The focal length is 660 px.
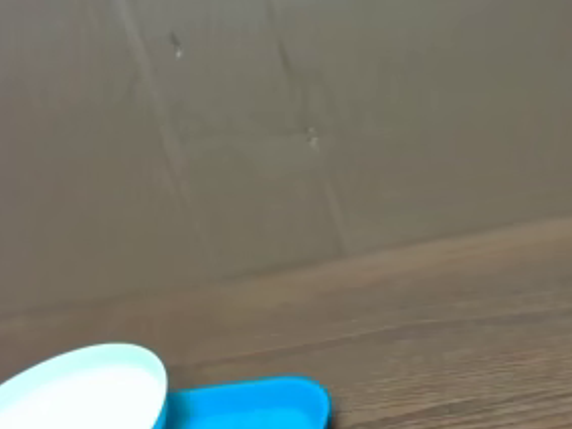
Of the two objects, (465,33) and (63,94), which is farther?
(63,94)

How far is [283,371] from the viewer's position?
490mm

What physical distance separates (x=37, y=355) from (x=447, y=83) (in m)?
0.472

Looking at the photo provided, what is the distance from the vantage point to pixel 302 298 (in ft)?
1.951

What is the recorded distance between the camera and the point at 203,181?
0.673m

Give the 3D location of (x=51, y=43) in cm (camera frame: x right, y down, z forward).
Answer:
(-21.7, -16.0, 66.7)

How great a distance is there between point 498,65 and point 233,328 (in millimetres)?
322

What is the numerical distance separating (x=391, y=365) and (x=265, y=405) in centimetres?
9.0

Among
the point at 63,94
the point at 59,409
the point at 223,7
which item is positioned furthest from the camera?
the point at 63,94

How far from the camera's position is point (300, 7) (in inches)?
22.90

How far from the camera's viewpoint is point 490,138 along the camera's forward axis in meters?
0.570

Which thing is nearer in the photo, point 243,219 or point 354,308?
point 354,308

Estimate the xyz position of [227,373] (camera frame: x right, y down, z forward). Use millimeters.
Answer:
(-44, 124, 515)

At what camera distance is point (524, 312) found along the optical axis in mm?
451

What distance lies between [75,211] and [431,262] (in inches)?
15.16

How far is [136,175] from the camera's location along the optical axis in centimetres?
69.3

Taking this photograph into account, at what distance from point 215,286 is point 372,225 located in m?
0.179

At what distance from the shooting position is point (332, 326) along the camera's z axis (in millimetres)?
528

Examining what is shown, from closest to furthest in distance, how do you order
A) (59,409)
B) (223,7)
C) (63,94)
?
(59,409), (223,7), (63,94)

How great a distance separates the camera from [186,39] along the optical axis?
24.57 inches

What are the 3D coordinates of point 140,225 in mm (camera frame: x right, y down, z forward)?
(-148, 13, 715)

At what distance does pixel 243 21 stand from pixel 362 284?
0.255 metres
